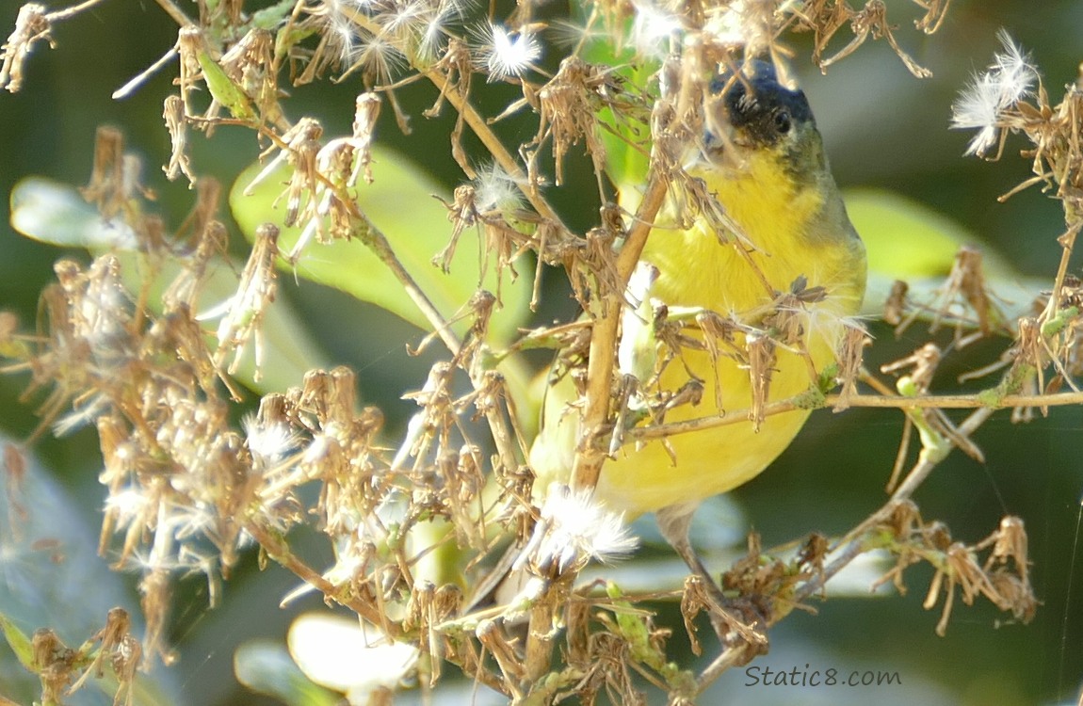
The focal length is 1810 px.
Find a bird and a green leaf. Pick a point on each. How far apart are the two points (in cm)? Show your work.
Bird: at (737, 289), depth ≈ 28.2 cm
Green leaf: at (405, 236), depth ≈ 29.6 cm
Gap in the image plane ≈ 5.4 cm
Depth gap = 29.6 - 28.2 = 1.4 cm
Total distance = sqrt(gap in the image plane^2 + depth gap^2) = sqrt(5.4^2 + 1.4^2) = 5.6 cm
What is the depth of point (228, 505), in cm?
18.4
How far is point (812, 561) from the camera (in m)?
0.260
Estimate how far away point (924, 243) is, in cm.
33.4
